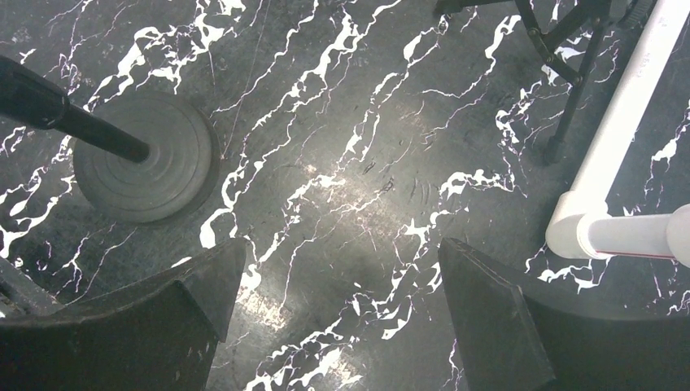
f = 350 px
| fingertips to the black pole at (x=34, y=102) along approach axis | 56 millimeters. |
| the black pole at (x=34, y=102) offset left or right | 138 millimeters left. |
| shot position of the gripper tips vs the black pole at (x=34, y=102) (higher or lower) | Lower. |
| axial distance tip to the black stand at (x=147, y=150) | 116 millimeters. |
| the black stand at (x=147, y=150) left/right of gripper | Left. |
